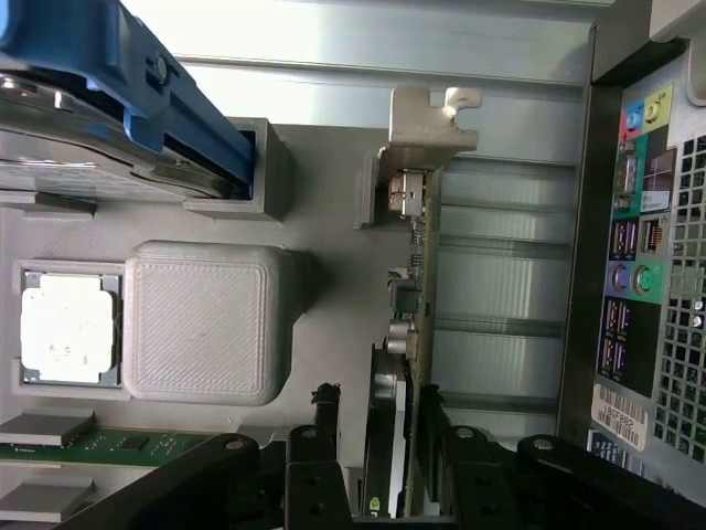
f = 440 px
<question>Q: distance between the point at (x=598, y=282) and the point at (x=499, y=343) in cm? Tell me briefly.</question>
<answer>roughly 5.5 cm</answer>
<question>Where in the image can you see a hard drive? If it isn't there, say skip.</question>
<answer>(x=77, y=155)</answer>
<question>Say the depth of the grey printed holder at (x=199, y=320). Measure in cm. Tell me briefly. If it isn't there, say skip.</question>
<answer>The camera is 7.4 cm from the grey printed holder at (x=199, y=320).</answer>
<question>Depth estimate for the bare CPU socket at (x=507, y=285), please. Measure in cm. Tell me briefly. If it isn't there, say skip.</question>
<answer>skip</answer>
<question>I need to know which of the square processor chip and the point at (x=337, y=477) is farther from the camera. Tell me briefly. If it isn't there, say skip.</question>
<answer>The square processor chip is deeper.</answer>
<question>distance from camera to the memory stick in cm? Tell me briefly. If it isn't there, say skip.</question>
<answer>Maybe 20.0 cm.</answer>
